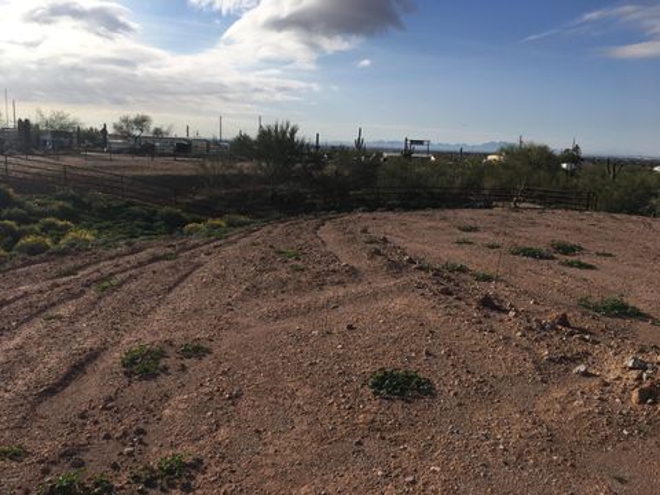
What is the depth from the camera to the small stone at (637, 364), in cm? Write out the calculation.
Opposite edges: (623, 363), (648, 364)
Physical span parallel to the image plane ~ 24.5 cm
Apparent span = sqrt((648 - 623)**2 + (364 - 363)**2) = 25 px
Focal length ~ 630 px
Distance = focal length * physical span / apparent span = 630 * 24.5 / 25 = 617.4 cm
